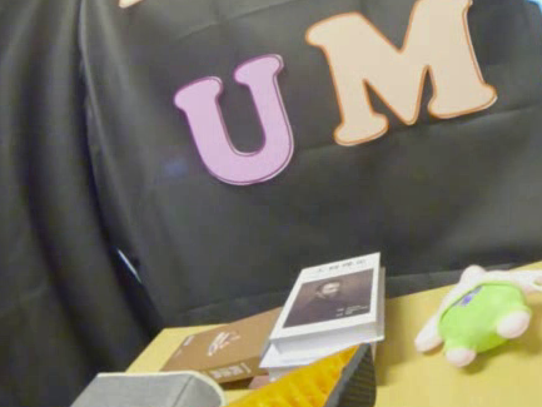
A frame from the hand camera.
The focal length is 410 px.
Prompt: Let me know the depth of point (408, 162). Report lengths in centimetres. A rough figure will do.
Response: 85 cm.

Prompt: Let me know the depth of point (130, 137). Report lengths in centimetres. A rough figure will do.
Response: 107 cm.

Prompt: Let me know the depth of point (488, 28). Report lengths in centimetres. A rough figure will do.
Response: 71 cm.

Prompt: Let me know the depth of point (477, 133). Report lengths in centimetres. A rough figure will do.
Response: 77 cm.

